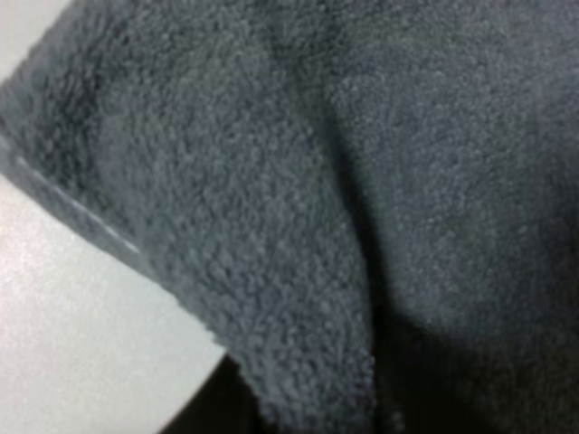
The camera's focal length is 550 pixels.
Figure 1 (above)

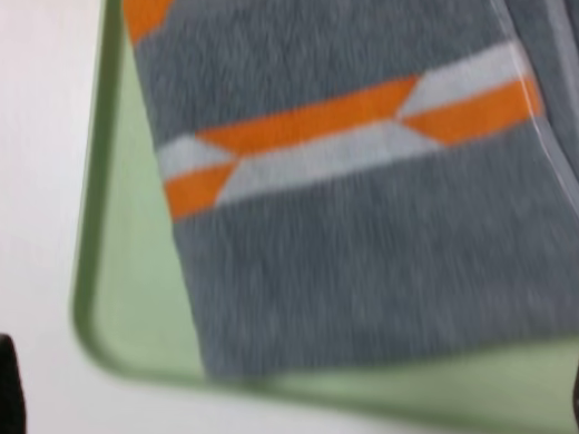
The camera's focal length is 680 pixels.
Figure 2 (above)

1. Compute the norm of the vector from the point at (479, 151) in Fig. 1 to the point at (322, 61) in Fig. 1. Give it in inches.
1.3
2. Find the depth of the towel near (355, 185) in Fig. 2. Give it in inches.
10.5
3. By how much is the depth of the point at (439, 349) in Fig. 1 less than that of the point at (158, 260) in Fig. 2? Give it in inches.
7.8
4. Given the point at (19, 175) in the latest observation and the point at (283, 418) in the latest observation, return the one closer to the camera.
point at (283, 418) in the latest observation
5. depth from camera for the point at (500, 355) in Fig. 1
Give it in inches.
3.8
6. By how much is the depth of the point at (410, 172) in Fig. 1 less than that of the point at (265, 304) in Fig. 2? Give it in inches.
6.6
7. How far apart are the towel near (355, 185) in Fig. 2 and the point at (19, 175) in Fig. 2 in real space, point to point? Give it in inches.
6.3
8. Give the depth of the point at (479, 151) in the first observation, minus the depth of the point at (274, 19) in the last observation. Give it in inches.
-7.0
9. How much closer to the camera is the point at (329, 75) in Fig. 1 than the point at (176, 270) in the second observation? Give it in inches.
7.7
